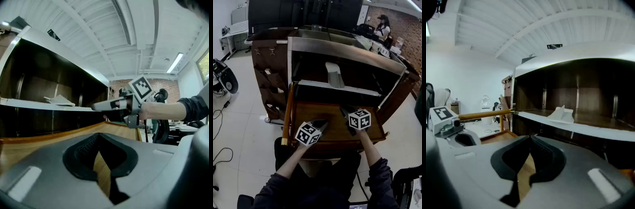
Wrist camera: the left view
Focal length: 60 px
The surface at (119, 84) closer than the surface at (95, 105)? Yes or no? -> No
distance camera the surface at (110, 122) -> The surface at (110, 122) sits about 0.535m away.
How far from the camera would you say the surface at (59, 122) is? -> 0.605m from the camera.
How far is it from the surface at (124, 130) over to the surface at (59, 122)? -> Around 0.693m, point to point.
